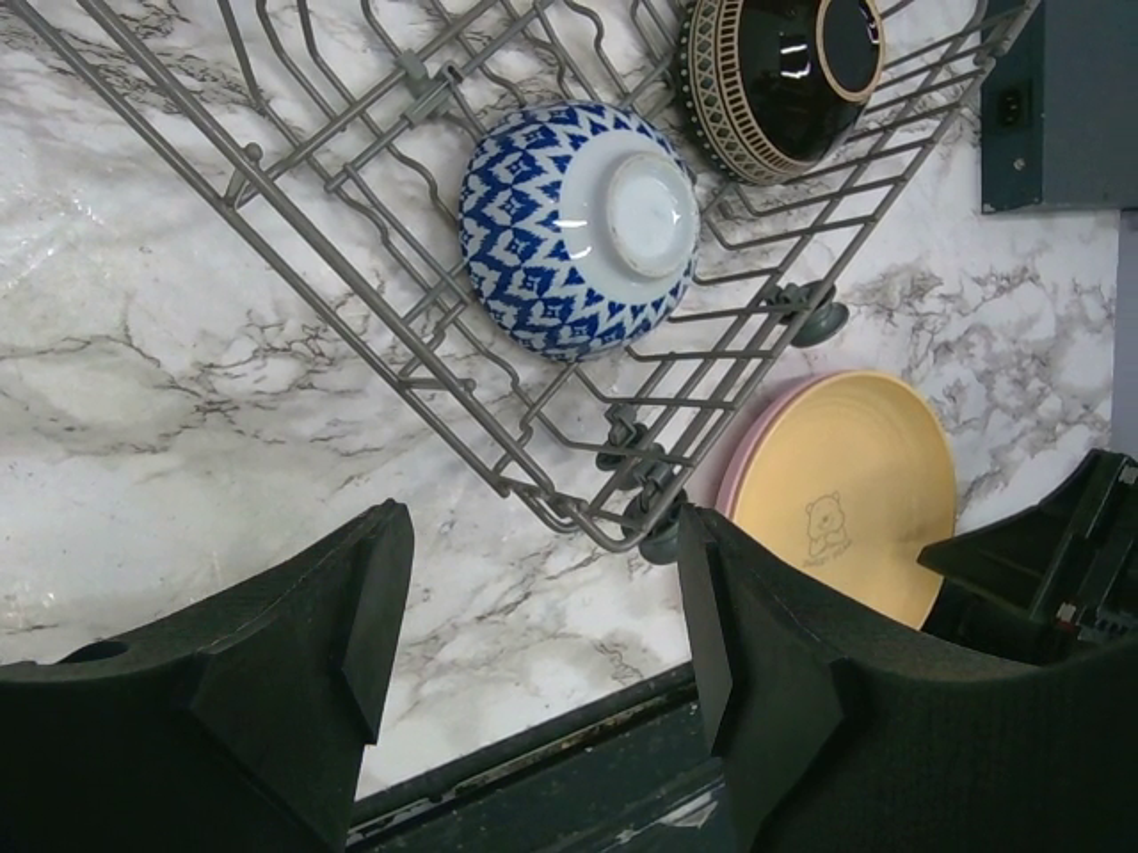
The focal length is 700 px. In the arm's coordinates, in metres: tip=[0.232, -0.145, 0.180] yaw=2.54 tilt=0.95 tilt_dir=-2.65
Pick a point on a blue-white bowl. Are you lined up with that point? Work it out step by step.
Blue-white bowl: pixel (578, 212)
Where the gripper would land if lowered straight down: (343, 457)
Offset right in the picture: about 0.074 m
Offset up in the picture: about 0.096 m
Picture right, in the arm's axes = (cos(yaw), sin(yaw)) = (cos(2.54), sin(2.54)) = (-0.824, 0.566)
Picture up, in the arm's axes = (-sin(yaw), cos(yaw)) = (-0.566, -0.824)
Move = offset right * picture right + offset up * picture up = 0.074 * (-0.824, 0.566) + 0.096 * (-0.566, -0.824) = (-0.115, -0.037) m
Target = tip + move = (0.232, -0.145) + (-0.115, -0.037) = (0.117, -0.182) m
Distance to move = sqrt((-0.115)^2 + (-0.037)^2) = 0.121 m
Lined up (within 0.02 m)? 0.121 >= 0.02, so no
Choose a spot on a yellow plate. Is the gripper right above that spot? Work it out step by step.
Yellow plate: pixel (847, 489)
Where the gripper would land if lowered straight down: (343, 457)
Offset right in the picture: about 0.311 m
Offset up in the picture: about -0.038 m
Picture right, in the arm's axes = (cos(yaw), sin(yaw)) = (cos(2.54), sin(2.54)) = (-0.824, 0.566)
Picture up, in the arm's axes = (-sin(yaw), cos(yaw)) = (-0.566, -0.824)
Move = offset right * picture right + offset up * picture up = 0.311 * (-0.824, 0.566) + (-0.038) * (-0.566, -0.824) = (-0.235, 0.207) m
Target = tip + move = (0.232, -0.145) + (-0.235, 0.207) = (-0.003, 0.062) m
Distance to move = sqrt((-0.235)^2 + 0.207^2) = 0.313 m
Lined up (within 0.02 m)? 0.313 >= 0.02, so no
